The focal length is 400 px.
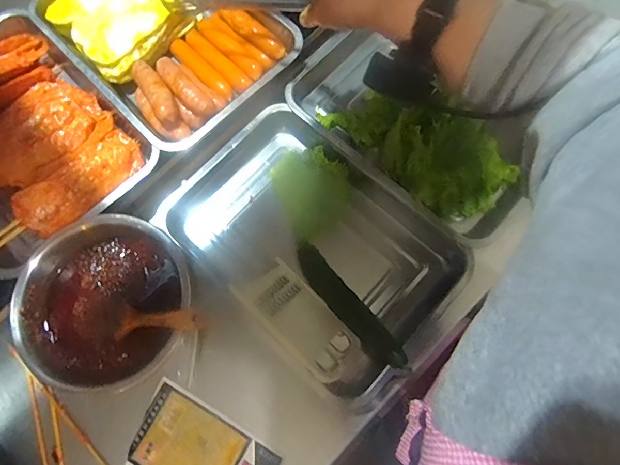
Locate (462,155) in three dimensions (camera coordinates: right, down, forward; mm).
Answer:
(199, -101, 545)

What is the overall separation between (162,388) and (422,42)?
0.47 meters

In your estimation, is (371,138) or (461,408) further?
(371,138)

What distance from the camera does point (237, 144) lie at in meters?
0.57

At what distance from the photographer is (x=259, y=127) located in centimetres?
57.3

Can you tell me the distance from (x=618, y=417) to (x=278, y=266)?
0.38m

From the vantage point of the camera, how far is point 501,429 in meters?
0.23

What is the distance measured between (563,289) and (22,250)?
579 mm

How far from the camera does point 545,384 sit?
8.38 inches

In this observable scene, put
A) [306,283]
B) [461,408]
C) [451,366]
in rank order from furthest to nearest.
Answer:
[306,283], [451,366], [461,408]

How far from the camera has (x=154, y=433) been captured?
18.50 inches

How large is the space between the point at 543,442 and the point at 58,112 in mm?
586

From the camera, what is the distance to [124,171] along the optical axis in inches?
20.05

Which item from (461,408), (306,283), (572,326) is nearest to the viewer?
(572,326)

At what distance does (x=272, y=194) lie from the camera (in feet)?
1.84

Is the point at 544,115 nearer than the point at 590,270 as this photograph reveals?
No

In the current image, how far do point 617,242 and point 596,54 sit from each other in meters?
0.17

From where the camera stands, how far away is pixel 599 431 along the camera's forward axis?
19.1cm

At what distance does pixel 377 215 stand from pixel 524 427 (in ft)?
1.19

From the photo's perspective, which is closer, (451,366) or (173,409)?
(451,366)

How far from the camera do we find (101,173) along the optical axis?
497 mm

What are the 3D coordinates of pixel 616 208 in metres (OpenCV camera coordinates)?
(0.155, -0.012, 0.217)

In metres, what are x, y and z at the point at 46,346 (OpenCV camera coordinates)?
(-0.299, 0.130, 0.433)
